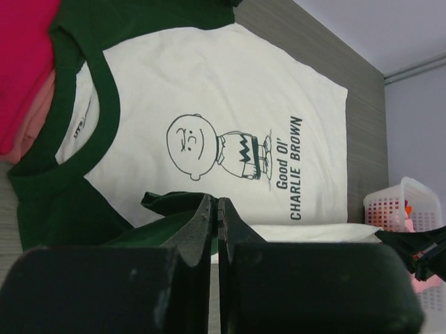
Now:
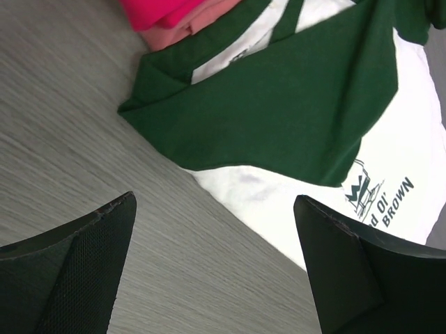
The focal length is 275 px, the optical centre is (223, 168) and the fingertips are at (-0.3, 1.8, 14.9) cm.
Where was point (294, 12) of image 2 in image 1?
[104, 72]
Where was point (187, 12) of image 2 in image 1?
[15, 134]
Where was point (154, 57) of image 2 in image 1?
[18, 168]
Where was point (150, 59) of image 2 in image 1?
[13, 172]
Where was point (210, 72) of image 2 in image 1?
[66, 150]
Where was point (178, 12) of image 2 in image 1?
[7, 139]
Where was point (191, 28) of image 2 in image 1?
[31, 136]
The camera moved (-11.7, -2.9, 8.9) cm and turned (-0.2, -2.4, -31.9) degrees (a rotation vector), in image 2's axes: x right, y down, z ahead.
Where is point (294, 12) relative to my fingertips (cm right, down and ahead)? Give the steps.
Same point in image 1: (104, 72)
Lens distortion: small
Corrected for the turn = (104, 72) rotated by (0.2, 2.4, 31.9) degrees = (184, 27)
Parallax in x = 184 - 294 = -110 px
Pixels from centre = 184 - 223 = -39 px
Depth = (focal length × move right - pixels from centre × move ahead) / parallax = (275 × (-11.7) - (-39) × 8.9) / (-110) = (-3217.5 - (-347.1)) / (-110) = -2870.4 / (-110) = 26.1 cm
Right of the camera ≈ 6.8 cm
Down from the camera ≈ -15.1 cm
Offset = (right, down, depth) - fingertips = (6.8, -15.1, 26.1) - (-0.3, 1.8, 14.9) = (7.1, -16.9, 11.2) cm
Would closing now pinch that exact spot? no
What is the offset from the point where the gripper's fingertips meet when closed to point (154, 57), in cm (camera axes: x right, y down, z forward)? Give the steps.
Same point in image 1: (18, 168)
Lens distortion: small
Corrected for the turn = (18, 168) rotated by (0.2, 2.4, 31.9) degrees = (65, 65)
Parallax in x = 65 - 154 = -89 px
Pixels from centre = 65 - 223 = -158 px
Depth = (focal length × move right - pixels from centre × move ahead) / parallax = (275 × (-11.7) - (-158) × 8.9) / (-89) = (-3217.5 - (-1406.2)) / (-89) = -1811.3 / (-89) = 20.4 cm
Right of the camera ≈ -5.2 cm
Down from the camera ≈ -8.3 cm
Offset = (right, down, depth) - fingertips = (-5.2, -8.3, 20.4) - (-0.3, 1.8, 14.9) = (-4.9, -10.1, 5.5) cm
Would closing now pinch that exact spot? no
